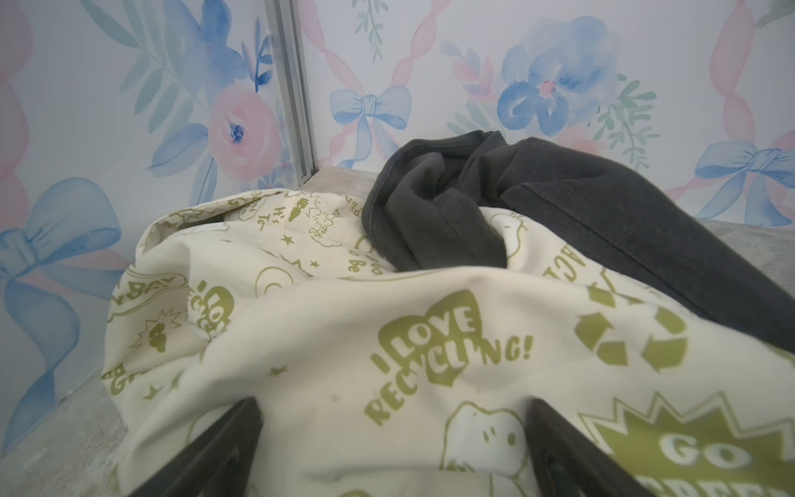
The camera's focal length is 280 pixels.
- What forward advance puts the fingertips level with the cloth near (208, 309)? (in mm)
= 58
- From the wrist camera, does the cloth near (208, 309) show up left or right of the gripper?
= left
